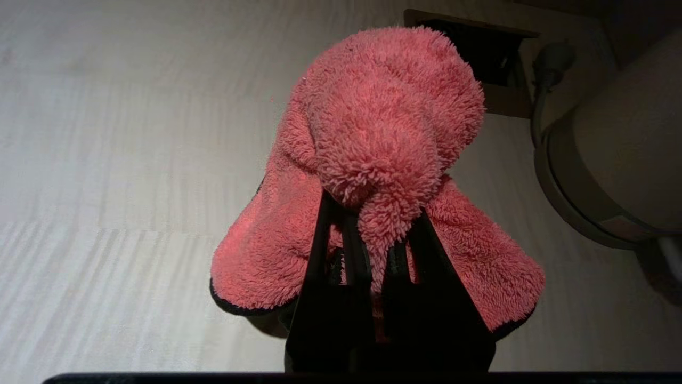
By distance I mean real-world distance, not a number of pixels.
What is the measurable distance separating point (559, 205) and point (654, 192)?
0.245 feet

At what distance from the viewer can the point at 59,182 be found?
0.258 meters

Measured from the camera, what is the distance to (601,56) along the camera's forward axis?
415 mm

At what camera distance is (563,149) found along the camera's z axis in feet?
0.987

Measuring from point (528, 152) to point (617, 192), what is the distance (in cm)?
9.3

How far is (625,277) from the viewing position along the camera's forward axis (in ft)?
1.008

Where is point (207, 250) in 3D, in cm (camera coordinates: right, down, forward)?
(-10.1, 4.2, 25.6)

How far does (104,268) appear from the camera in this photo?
0.239 m

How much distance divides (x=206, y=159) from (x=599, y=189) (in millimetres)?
325

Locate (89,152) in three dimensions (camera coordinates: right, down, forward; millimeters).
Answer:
(-201, -33, 271)

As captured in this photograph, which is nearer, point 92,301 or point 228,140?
point 92,301

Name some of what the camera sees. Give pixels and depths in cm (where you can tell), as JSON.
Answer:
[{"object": "wall socket", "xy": [473, 54], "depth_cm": 38.1}, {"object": "white kettle", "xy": [617, 154], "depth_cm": 25.6}, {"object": "cloth", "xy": [384, 122]}]

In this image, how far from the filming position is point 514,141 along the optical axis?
1.147ft

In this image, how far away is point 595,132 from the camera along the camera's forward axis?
27.0 centimetres

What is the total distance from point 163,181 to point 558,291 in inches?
13.49

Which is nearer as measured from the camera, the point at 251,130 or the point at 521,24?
the point at 251,130

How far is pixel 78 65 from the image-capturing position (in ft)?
0.988
